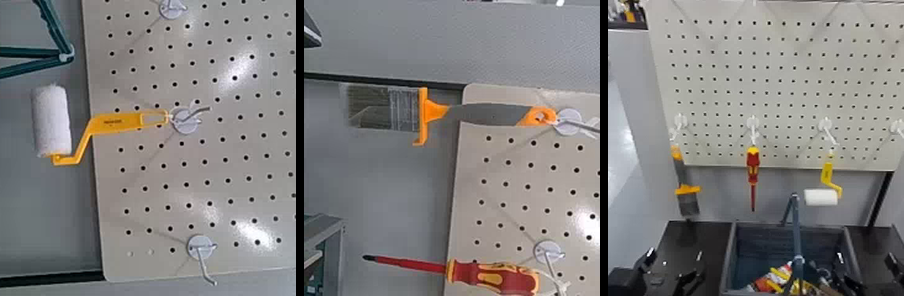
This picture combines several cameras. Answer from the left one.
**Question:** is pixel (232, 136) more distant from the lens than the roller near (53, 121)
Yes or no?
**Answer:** Yes.

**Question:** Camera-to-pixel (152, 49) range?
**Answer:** 15.6 in.

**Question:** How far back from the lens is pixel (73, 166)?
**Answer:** 15.8 in.

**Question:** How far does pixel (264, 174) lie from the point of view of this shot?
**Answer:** 15.1 in.

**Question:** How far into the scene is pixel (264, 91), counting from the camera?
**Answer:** 15.5 in.

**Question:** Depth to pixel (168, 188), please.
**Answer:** 14.8 in.

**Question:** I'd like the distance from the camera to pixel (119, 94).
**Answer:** 15.3 in.

